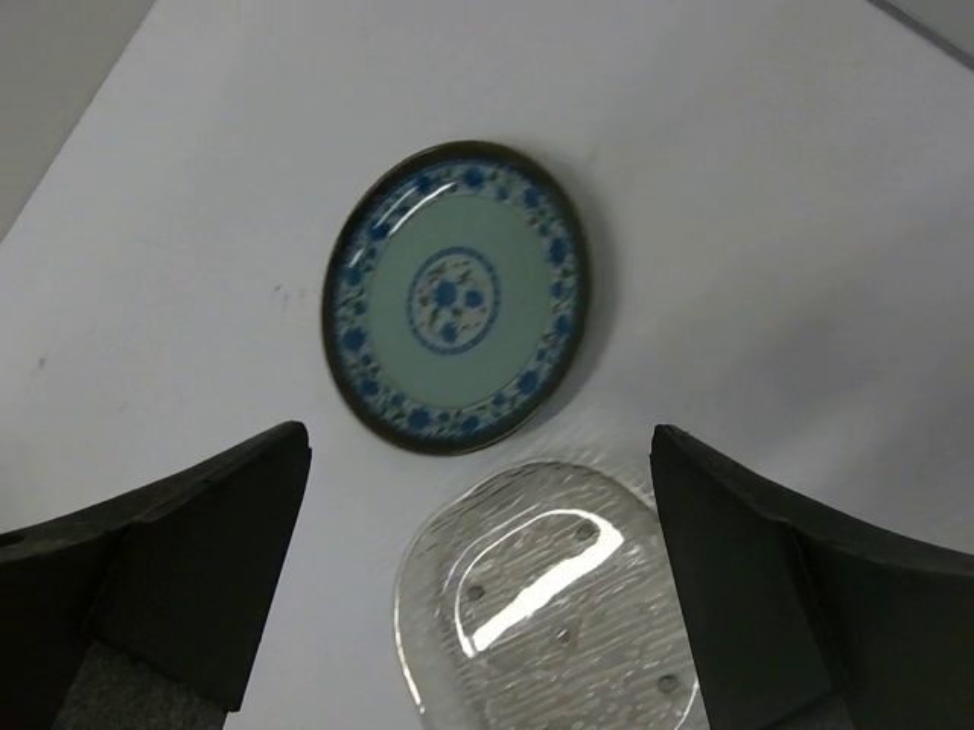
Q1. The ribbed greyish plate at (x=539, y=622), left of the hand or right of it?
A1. right

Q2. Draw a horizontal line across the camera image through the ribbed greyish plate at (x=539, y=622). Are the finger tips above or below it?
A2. above

